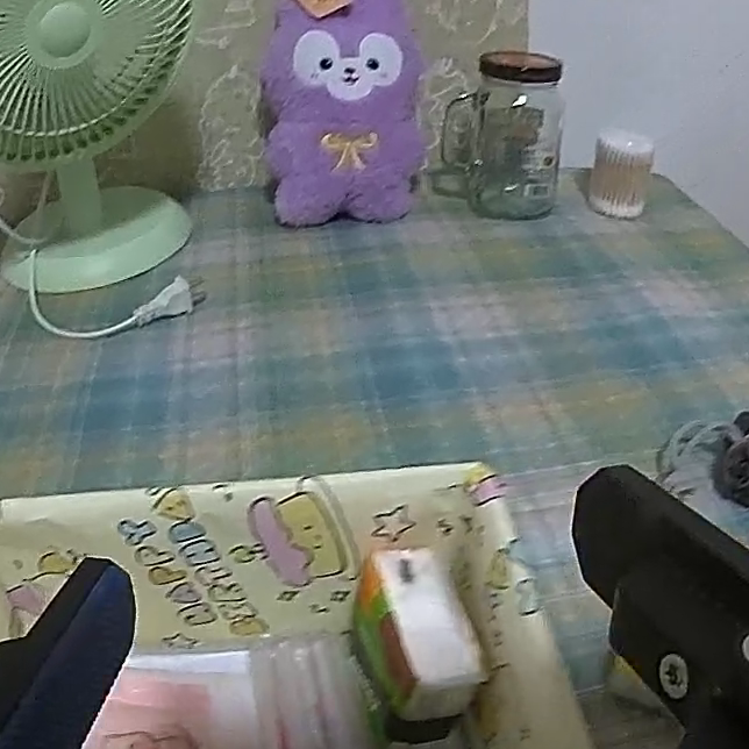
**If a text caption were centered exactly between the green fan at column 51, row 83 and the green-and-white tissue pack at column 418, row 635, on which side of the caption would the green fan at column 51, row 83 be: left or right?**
Left.

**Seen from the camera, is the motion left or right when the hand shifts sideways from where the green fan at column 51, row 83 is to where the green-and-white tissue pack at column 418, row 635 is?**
Right.

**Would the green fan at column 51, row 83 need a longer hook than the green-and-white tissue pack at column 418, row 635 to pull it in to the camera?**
Yes.

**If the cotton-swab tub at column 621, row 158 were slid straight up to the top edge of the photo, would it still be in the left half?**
No.

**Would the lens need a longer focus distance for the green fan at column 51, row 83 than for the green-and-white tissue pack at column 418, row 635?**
Yes.

